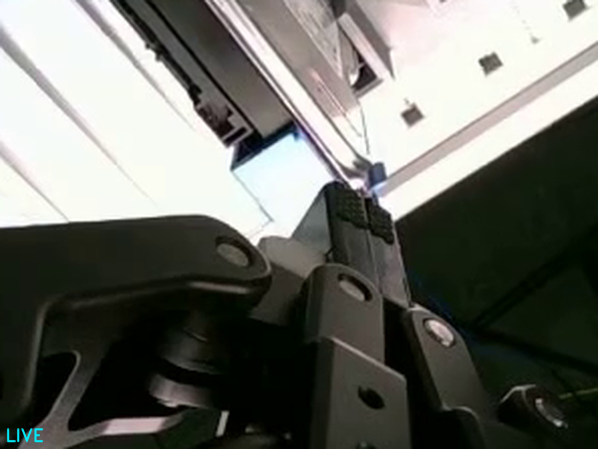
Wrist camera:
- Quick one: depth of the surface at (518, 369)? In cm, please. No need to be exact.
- ~150 centimeters
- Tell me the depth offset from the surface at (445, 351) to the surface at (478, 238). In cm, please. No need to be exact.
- ~123 centimeters
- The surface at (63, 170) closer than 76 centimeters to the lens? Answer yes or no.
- Yes
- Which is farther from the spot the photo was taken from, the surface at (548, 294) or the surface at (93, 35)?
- The surface at (548, 294)
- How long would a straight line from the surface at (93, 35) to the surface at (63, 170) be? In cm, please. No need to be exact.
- ~7 centimeters
